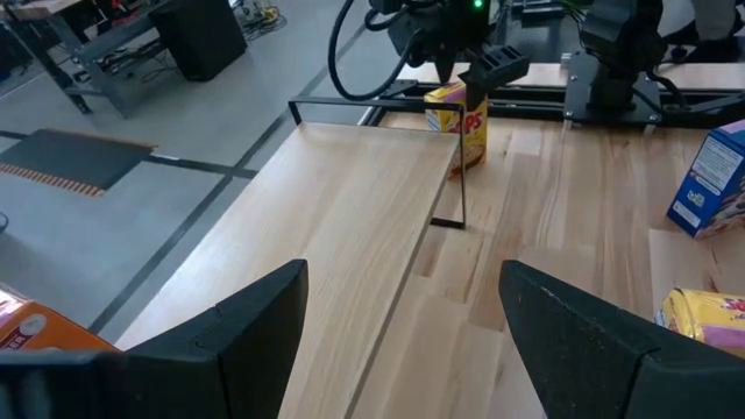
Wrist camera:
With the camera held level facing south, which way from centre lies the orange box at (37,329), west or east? East
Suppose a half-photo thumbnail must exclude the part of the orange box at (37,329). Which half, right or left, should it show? Right
